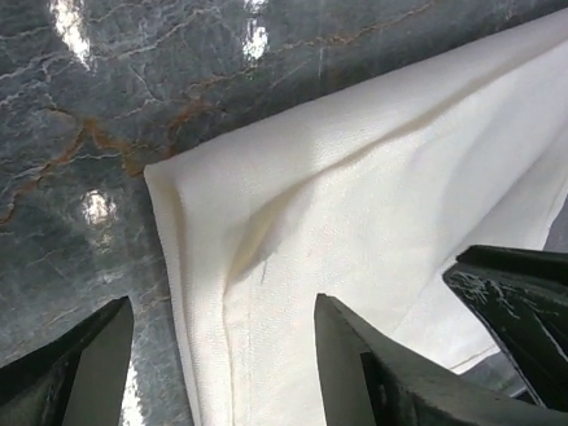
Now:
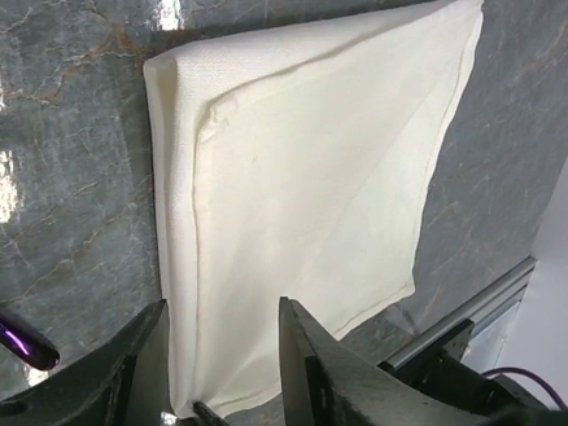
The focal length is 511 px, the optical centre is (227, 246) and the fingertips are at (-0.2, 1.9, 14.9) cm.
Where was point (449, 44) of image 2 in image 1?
out of view
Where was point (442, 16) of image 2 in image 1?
out of view
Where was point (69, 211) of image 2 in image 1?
[43, 343]
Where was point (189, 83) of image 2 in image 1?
[203, 210]
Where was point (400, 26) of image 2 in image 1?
[531, 60]
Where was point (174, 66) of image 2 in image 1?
[179, 194]
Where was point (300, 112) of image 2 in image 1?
[374, 198]
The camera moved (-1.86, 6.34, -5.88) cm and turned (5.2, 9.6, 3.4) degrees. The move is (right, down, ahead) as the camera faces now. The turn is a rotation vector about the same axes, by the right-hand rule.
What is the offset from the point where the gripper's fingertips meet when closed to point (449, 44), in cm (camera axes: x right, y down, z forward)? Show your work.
In image 1: out of view, so can't triangulate
Depth by eye ≈ 30.7 cm
Right of the camera ≈ 13.5 cm
Down from the camera ≈ -12.3 cm
Offset = (right, down, depth) − fingertips = (13.5, -12.3, 30.7) − (-0.2, 1.9, 14.9) = (13.7, -14.2, 15.8) cm
Between the fingers? no
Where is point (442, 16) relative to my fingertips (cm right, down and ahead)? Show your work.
In image 1: out of view, so can't triangulate
Depth by eye ≈ 29.2 cm
Right of the camera ≈ 12.5 cm
Down from the camera ≈ -13.4 cm
Offset = (right, down, depth) − fingertips = (12.5, -13.4, 29.2) − (-0.2, 1.9, 14.9) = (12.7, -15.3, 14.3) cm
Between the fingers? no
